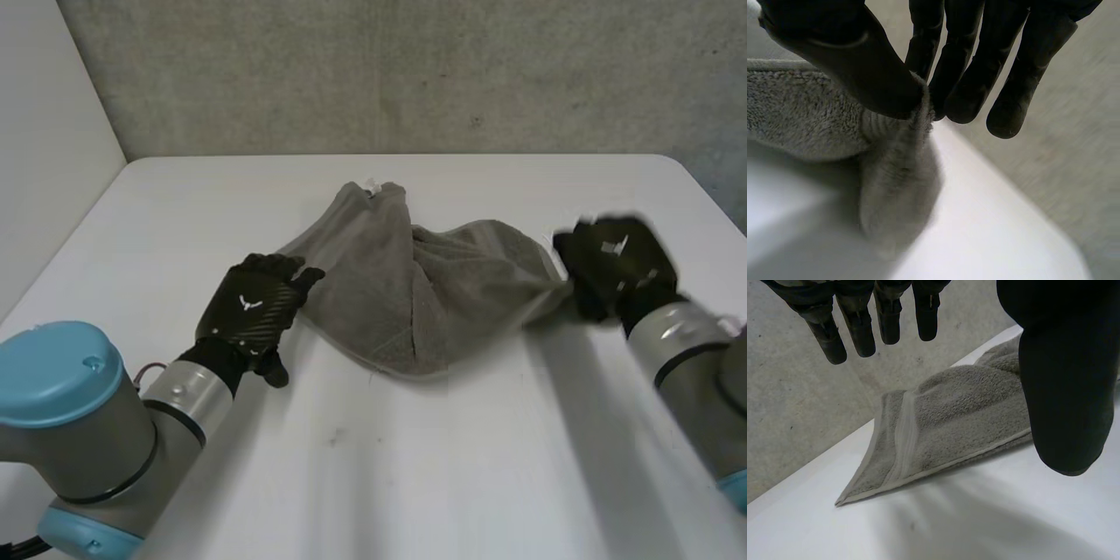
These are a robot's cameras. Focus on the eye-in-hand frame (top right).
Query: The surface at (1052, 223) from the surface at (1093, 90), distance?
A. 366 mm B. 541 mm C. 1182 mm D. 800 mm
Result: A
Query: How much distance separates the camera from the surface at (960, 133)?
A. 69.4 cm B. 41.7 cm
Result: A
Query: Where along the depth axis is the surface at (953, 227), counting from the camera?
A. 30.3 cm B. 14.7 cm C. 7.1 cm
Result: A
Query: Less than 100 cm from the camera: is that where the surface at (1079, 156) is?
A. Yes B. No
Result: A
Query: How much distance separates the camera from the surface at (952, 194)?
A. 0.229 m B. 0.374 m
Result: B
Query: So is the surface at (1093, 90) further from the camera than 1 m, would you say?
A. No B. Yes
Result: A
